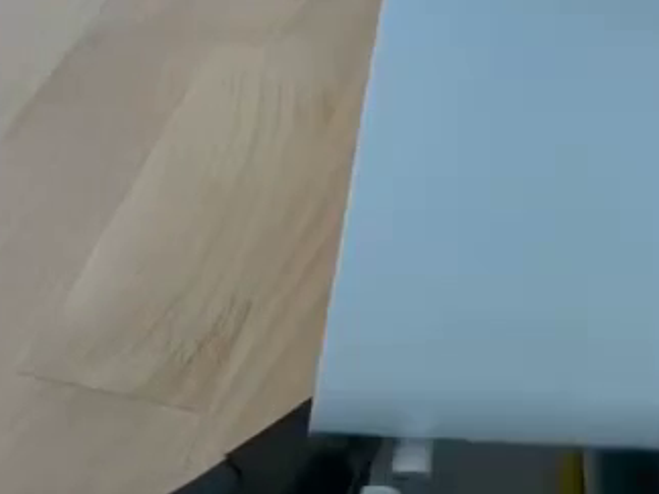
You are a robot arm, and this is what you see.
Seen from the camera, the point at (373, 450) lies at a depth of 80 mm.
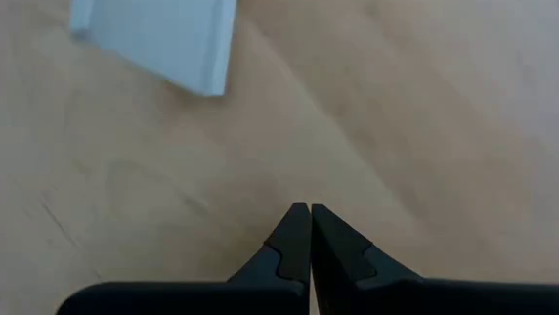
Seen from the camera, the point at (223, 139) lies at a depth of 123 mm.
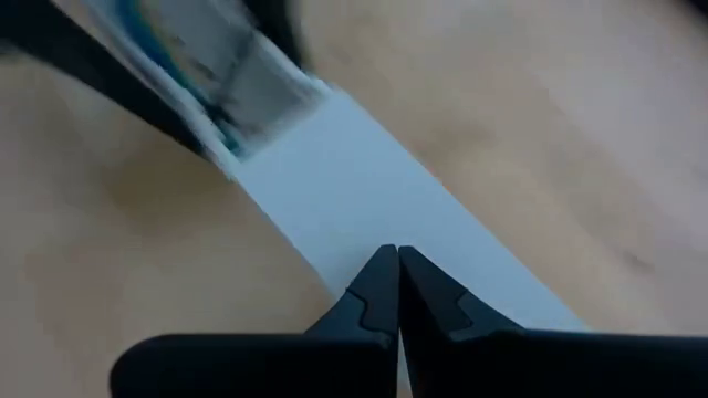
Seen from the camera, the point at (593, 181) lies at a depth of 174 mm.
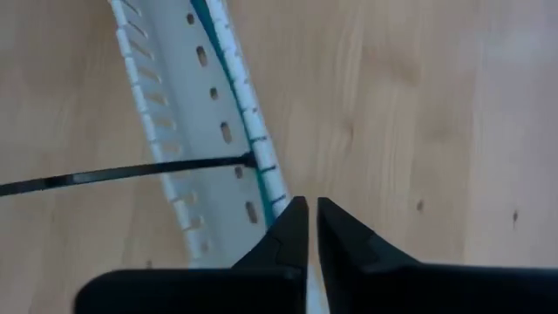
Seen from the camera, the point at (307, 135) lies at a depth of 194 mm.
